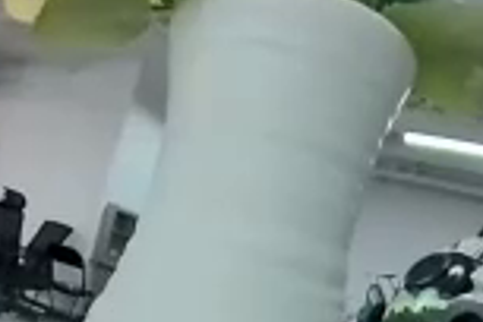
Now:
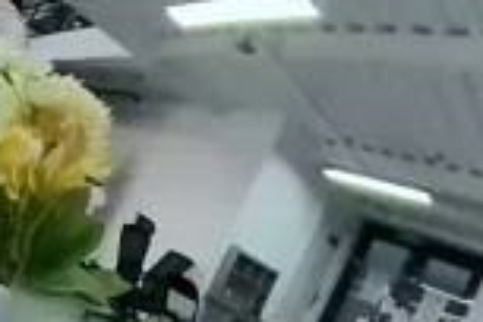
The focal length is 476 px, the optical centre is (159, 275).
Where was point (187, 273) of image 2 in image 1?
[68, 240]
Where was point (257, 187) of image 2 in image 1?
[123, 142]
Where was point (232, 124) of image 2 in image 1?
[86, 80]
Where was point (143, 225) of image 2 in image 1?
[13, 200]
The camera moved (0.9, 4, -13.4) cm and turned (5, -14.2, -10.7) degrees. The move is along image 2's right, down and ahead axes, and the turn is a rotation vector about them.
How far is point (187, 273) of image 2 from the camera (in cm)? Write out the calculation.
Same point in image 1: (68, 240)
Lens distortion: small
Corrected for the turn = (68, 240) rotated by (-5, 14.2, 10.7) degrees = (191, 277)
Disparity in x = 191 − 187 = 4 px, too small to triangulate
Estimated depth ≈ 483.6 cm
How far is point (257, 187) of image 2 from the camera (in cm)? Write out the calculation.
Same point in image 1: (123, 142)
Lens distortion: small
Corrected for the turn = (123, 142) rotated by (-5, 14.2, 10.7) degrees = (262, 191)
Disparity in x = 262 − 257 = 5 px, too small to triangulate
Estimated depth ≈ 465.4 cm
